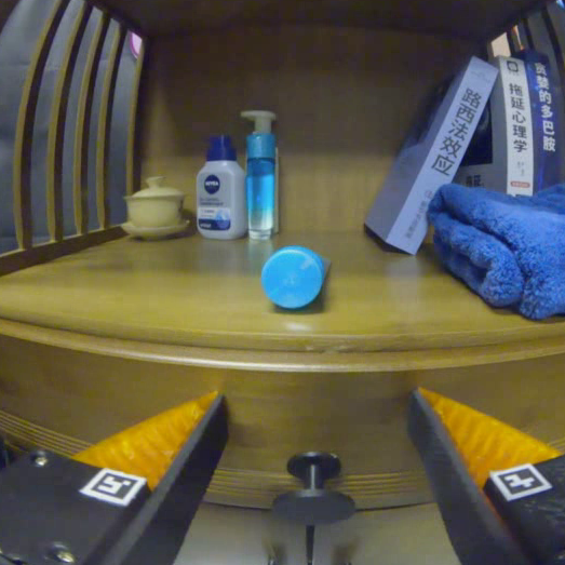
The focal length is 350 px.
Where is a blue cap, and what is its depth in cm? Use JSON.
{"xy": [296, 269], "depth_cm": 17.4}
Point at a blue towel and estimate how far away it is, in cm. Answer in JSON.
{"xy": [555, 253], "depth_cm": 15.1}
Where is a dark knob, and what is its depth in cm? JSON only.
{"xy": [315, 507], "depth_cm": 11.3}
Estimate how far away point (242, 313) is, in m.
0.178
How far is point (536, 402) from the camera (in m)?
0.149
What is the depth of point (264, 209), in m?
0.421
